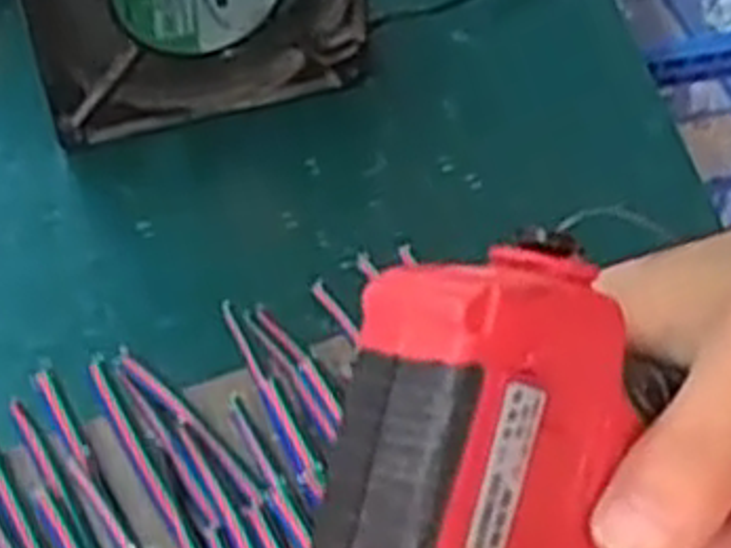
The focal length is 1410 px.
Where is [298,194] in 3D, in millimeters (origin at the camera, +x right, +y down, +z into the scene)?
(-24, -28, 505)

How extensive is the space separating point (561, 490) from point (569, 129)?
11.25 inches

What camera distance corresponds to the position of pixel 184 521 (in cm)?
36.7

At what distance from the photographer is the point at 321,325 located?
45.6cm

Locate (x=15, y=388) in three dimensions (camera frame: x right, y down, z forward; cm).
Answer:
(-11.1, 3.6, 44.6)

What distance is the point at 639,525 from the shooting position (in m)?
0.265

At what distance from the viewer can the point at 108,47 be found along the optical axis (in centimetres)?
51.5

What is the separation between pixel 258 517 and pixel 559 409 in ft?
0.417

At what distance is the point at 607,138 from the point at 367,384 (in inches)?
11.93

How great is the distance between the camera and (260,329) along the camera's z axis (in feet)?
1.351

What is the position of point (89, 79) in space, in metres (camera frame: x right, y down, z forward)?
(-0.099, -0.069, 0.511)

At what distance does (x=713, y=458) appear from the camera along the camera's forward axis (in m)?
0.270

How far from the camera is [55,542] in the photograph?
36.0 centimetres

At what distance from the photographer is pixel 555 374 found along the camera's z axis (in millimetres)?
257

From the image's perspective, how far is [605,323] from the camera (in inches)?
10.58
